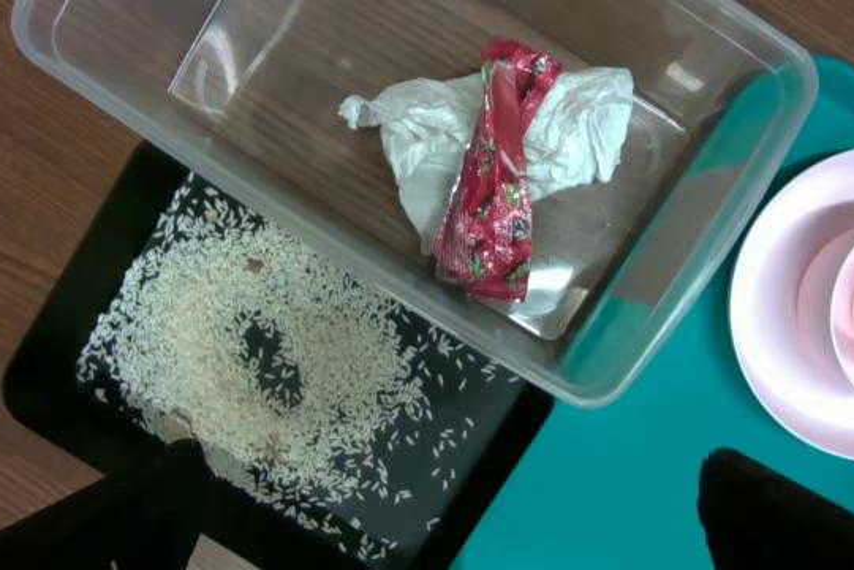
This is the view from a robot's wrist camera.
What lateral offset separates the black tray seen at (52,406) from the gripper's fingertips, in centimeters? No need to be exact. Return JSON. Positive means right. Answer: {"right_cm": -24}
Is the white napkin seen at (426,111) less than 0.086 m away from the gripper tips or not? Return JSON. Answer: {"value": false}
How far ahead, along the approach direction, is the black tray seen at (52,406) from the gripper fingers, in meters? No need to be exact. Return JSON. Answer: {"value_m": 0.17}
